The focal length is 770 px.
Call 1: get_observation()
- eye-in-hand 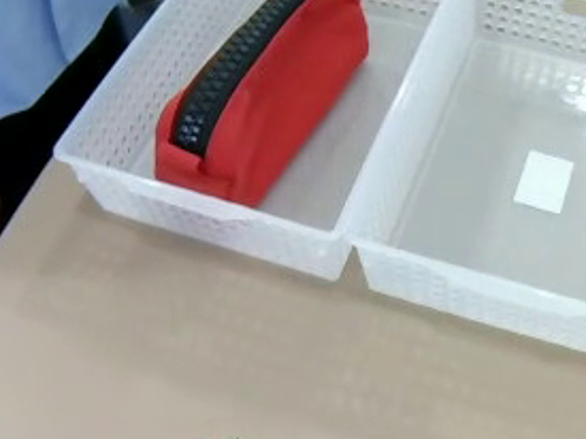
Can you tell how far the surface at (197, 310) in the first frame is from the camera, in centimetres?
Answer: Estimated at 52.9 cm.
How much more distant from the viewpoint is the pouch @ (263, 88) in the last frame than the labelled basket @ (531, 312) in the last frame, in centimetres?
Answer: by 7.3 cm
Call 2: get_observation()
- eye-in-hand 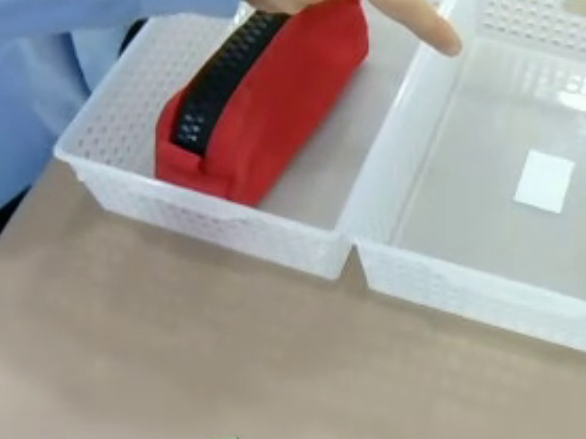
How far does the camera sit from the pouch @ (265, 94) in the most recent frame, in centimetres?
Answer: About 52.6 cm.
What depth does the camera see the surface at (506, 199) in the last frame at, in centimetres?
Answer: It's about 54.7 cm away.
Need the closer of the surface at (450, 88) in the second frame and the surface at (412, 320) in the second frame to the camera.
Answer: That's the surface at (412, 320) in the second frame.
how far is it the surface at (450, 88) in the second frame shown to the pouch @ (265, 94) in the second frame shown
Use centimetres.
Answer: Estimated: 16.9 cm.
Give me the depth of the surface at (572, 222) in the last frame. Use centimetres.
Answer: 53.0 cm or so.
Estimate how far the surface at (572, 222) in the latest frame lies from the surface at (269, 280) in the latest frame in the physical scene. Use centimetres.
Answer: Approximately 22.0 cm.
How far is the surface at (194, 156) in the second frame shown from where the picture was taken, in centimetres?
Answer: 50.0 cm or so.
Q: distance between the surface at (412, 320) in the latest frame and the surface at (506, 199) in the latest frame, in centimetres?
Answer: Around 11.9 cm, point to point.
